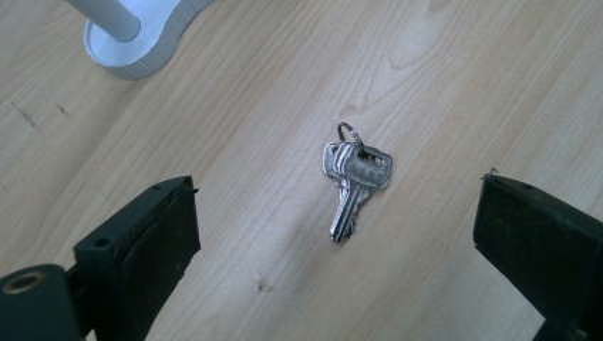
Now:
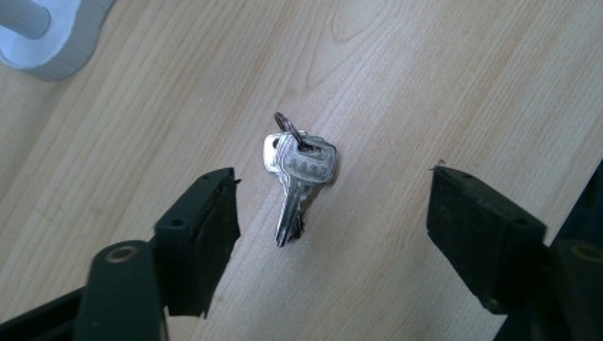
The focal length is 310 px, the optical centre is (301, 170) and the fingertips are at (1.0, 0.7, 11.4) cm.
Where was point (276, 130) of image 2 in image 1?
[336, 138]
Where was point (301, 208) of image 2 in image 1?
[357, 209]
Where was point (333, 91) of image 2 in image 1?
[388, 110]
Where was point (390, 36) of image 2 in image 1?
[441, 67]
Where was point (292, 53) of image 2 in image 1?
[353, 74]
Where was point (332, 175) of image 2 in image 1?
[387, 181]
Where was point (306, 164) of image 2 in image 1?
[364, 169]
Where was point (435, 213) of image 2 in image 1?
[487, 226]
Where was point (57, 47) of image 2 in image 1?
[144, 51]
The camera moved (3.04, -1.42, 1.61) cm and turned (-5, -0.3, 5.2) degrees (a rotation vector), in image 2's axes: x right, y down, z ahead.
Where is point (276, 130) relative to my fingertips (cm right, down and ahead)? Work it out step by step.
Same point in image 1: (336, 138)
Lens distortion: small
Corrected for the turn = (336, 138) rotated by (5, 0.3, -5.2) degrees = (334, 107)
Disparity in x = 334 - 276 = 58 px
Pixels from centre = 334 - 301 = 33 px
Depth = (focal length × move right - pixels from centre × move ahead) / disparity = (310 × 3.04 - 33 × 1.61) / 58 = (942.4 - 53.13) / 58 = 889.27 / 58 = 15.3 cm
Right of the camera = (x - centre x) × depth / focal length = (276 - 301) × 15.3 / 310 = -1.2 cm
Down from the camera = (y - centre y) × depth / focal length = (130 - 170) × 15.3 / 310 = -2.0 cm
Offset = (right, down, depth) - fingertips = (-1.2, -2.0, 15.3) - (1.0, 0.7, 11.4) = (-2.2, -2.7, 3.9) cm
Between the fingers? no
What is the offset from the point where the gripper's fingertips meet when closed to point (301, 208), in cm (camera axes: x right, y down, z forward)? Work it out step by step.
Same point in image 1: (357, 209)
Lens distortion: small
Corrected for the turn = (357, 209) rotated by (5, 0.3, -5.2) degrees = (360, 177)
Disparity in x = 360 - 301 = 59 px
Pixels from centre = 360 - 301 = 59 px
Depth = (focal length × move right - pixels from centre × move ahead) / disparity = (310 × 3.04 - 59 × 1.61) / 59 = (942.4 - 94.99) / 59 = 847.41 / 59 = 14.4 cm
Right of the camera = (x - centre x) × depth / focal length = (301 - 301) × 14.4 / 310 = 0.0 cm
Down from the camera = (y - centre y) × depth / focal length = (208 - 170) × 14.4 / 310 = 1.8 cm
Offset = (right, down, depth) - fingertips = (0.0, 1.8, 14.4) - (1.0, 0.7, 11.4) = (-1.0, 1.1, 3.0) cm
Between the fingers? no
